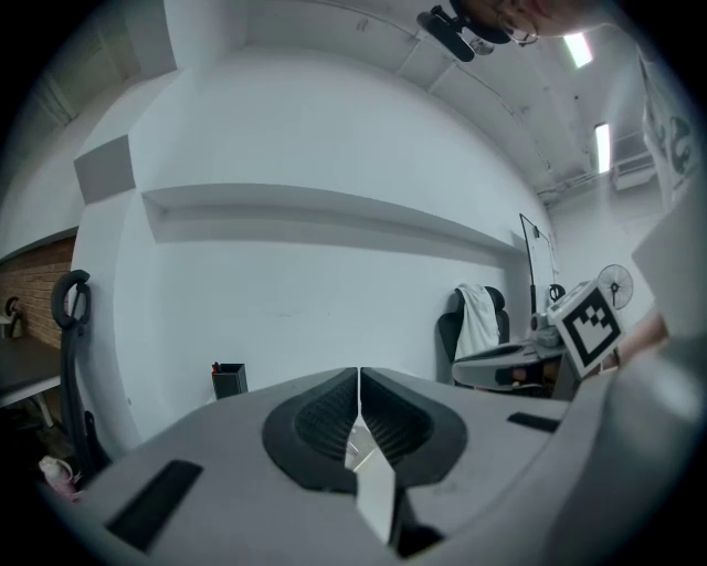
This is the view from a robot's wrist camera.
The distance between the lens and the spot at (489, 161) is 48 inches.
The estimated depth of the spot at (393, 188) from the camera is 26 inches.
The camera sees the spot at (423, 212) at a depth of 28 inches.
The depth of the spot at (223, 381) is 15 inches.
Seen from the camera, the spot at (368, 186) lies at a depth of 24 inches.
